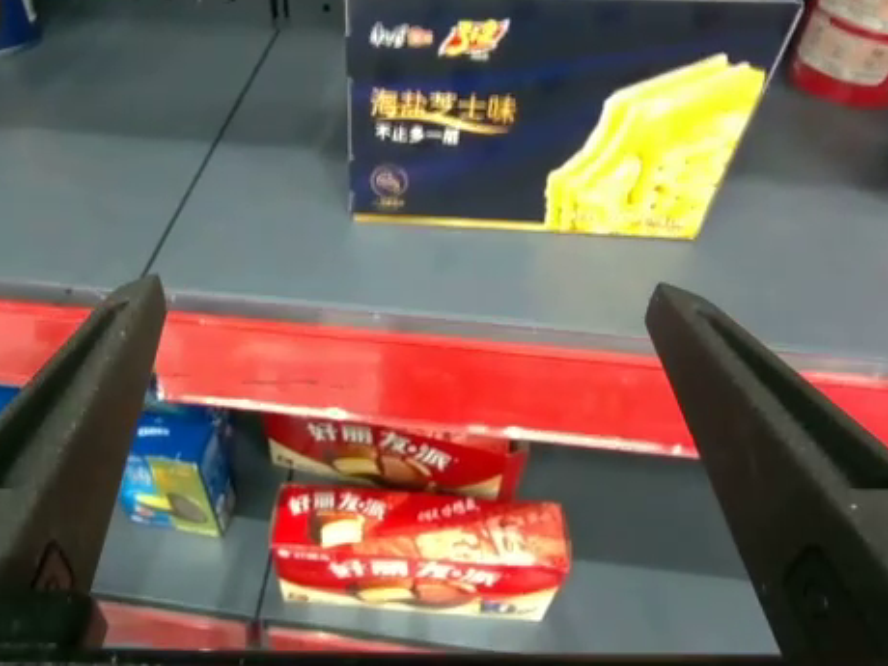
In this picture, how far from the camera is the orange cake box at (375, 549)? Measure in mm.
484 millimetres
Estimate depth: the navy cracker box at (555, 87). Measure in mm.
236 millimetres
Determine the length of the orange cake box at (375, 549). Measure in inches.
8.9 inches
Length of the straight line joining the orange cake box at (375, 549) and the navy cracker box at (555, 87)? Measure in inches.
14.5 inches
